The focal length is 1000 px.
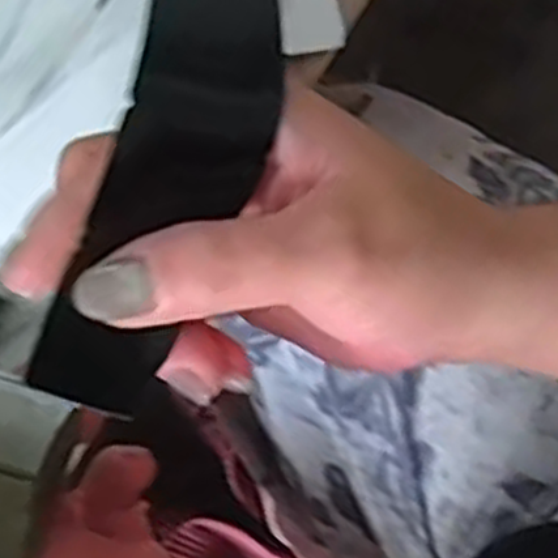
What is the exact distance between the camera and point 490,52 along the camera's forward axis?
1161mm

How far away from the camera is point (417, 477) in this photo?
1.732 feet

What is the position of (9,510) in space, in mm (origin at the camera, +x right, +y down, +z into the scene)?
(-65, 56, 243)

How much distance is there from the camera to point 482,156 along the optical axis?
565mm

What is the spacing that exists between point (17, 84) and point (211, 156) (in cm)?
16.0

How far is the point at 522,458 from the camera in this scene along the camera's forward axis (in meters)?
0.495

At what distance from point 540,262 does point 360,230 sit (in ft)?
0.215

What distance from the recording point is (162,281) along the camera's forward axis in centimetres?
23.0

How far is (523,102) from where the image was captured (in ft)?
3.787

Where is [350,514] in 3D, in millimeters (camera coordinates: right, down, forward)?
(41, 135, 593)

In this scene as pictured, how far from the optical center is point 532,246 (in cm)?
27.9

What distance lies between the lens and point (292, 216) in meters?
0.237

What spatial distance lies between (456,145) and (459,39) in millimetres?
622

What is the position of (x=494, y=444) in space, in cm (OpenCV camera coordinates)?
(10.5, 8.1, 50.6)

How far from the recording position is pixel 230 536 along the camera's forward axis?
989 mm
